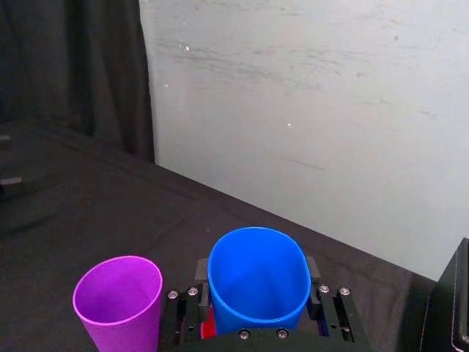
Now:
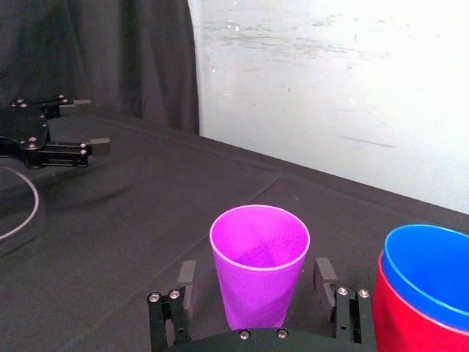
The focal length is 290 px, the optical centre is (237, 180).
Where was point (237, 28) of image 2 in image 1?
[187, 48]
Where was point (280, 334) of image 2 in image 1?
on the gripper
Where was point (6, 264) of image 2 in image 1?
out of view
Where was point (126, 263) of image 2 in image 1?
[28, 298]
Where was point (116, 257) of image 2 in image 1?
[20, 291]
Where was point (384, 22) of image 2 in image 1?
[315, 57]
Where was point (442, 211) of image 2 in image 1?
[335, 245]
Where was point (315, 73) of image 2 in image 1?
[257, 97]
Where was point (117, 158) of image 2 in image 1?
[50, 181]
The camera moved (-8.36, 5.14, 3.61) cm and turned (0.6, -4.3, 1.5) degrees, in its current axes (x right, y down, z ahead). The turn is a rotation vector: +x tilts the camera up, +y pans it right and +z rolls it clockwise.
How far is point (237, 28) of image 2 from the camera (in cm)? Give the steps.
Same point in image 1: (187, 48)
Lens distortion: small
Without the rotation = (187, 48) rotated by (-0.6, 4.3, -1.5) degrees = (206, 54)
Disparity in x = 206 - 237 = -31 px
Pixels from centre = 206 - 237 = -31 px
Depth = (focal length * move right - pixels from centre * move ahead) / disparity = (290 * (-8.36) - (-31) * 3.61) / (-31) = (-2424.4 - (-111.91)) / (-31) = -2312.49 / (-31) = 74.6 cm
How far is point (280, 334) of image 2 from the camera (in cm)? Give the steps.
Same point in image 1: it moves with the camera, so can't triangulate
Depth by eye ~ 11.5 cm
